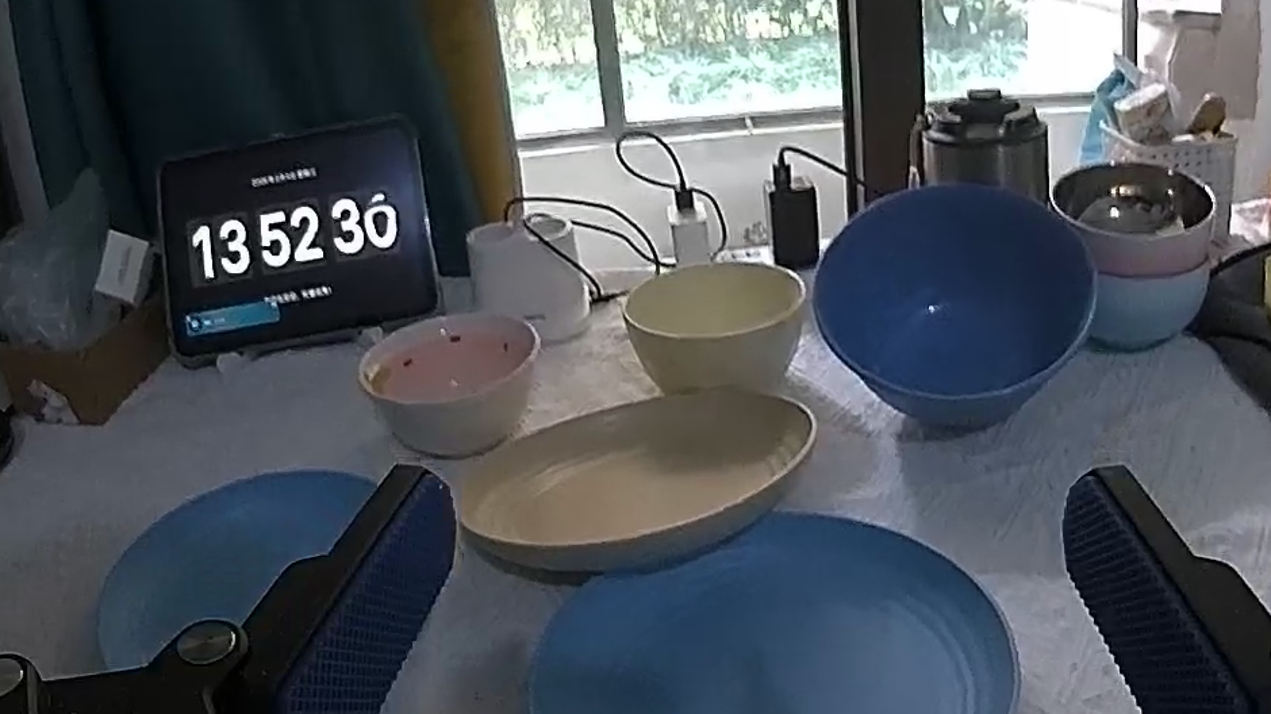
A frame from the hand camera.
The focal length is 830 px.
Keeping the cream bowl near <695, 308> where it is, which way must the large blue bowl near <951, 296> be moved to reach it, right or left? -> Left.
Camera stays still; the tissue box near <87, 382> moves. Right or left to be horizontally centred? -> Right.
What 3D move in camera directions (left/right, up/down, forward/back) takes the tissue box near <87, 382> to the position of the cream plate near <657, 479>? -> Right: 18.0 in; down: 1.0 in; back: 1.1 in.
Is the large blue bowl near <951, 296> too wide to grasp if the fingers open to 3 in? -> Yep.
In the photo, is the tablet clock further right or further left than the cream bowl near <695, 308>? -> Left.
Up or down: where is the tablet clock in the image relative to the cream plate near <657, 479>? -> Up.
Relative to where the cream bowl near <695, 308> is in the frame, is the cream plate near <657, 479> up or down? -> Down.
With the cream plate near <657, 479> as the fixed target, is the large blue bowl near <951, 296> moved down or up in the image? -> Down.
